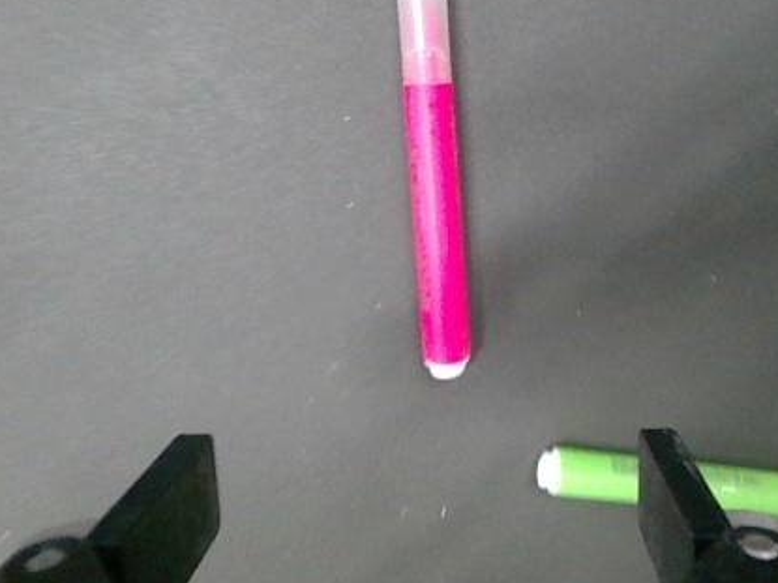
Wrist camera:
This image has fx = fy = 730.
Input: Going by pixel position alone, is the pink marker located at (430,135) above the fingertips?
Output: Yes.
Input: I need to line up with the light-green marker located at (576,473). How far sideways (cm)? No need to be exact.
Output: Just about 5 cm to the right.
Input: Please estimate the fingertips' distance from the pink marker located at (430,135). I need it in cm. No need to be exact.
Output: My estimate: 11 cm.
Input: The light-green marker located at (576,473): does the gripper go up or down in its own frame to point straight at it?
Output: It's down.
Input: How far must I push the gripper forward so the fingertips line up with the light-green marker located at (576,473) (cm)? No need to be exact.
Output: 9 cm forward.
